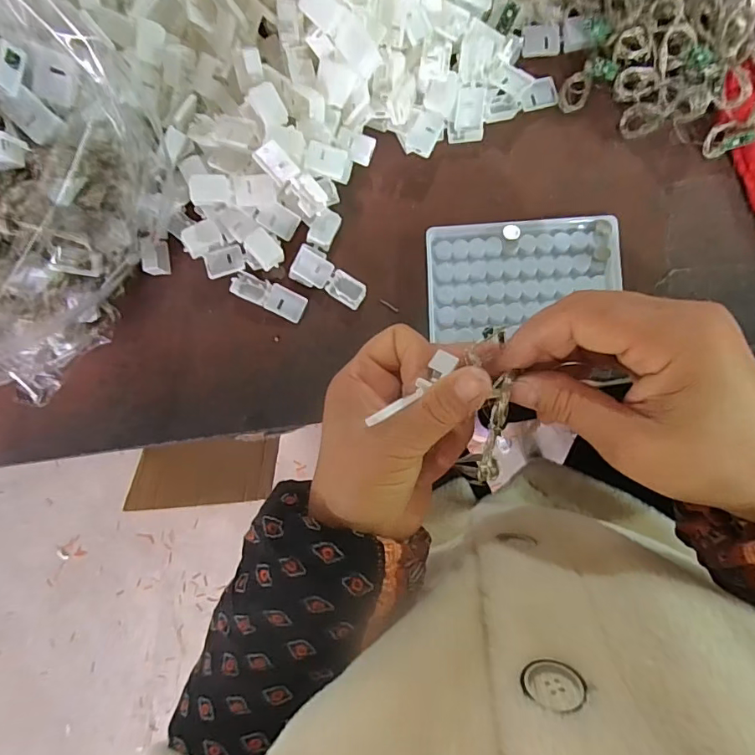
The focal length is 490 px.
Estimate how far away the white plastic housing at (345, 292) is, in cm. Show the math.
Opposite edges: (329, 279), (363, 300)
Real span ≈ 2.9 cm
Apparent span = sqrt((363 - 329)^2 + (300 - 279)^2) = 40 px
Depth = focal length * real span / apparent span = 490 * 2.9 / 40 = 35.5 cm
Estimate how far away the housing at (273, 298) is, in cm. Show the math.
Opposite edges: (231, 278), (303, 313)
Real span ≈ 5.9 cm
Apparent span = sqrt((303 - 231)^2 + (313 - 278)^2) = 80 px
Depth = focal length * real span / apparent span = 490 * 5.9 / 80 = 36.1 cm
